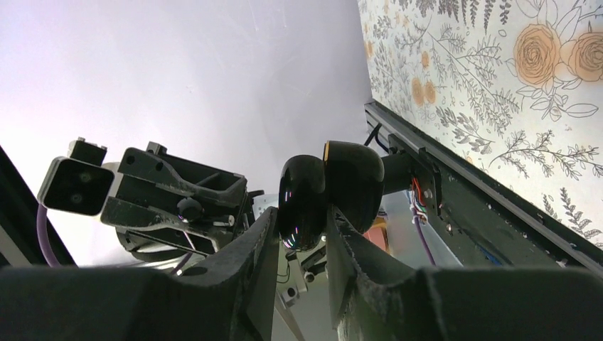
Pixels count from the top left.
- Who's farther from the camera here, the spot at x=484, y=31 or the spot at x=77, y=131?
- The spot at x=77, y=131.
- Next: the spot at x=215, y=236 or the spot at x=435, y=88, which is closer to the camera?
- The spot at x=215, y=236.
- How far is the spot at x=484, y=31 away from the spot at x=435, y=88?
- 11.4 centimeters.
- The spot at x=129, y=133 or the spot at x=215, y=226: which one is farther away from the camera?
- The spot at x=129, y=133.
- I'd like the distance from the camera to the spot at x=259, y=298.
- 7.9 centimeters.
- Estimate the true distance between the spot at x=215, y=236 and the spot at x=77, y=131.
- 76.5 centimeters.
